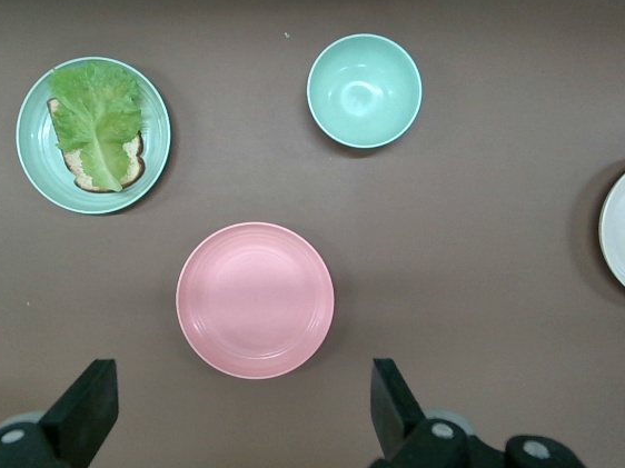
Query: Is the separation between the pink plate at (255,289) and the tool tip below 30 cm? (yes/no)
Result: no
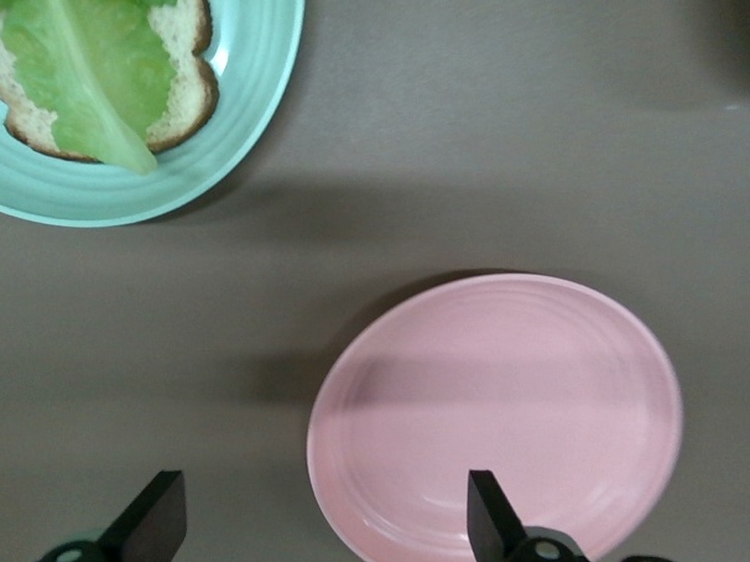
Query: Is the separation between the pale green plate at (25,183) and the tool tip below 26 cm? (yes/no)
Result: yes
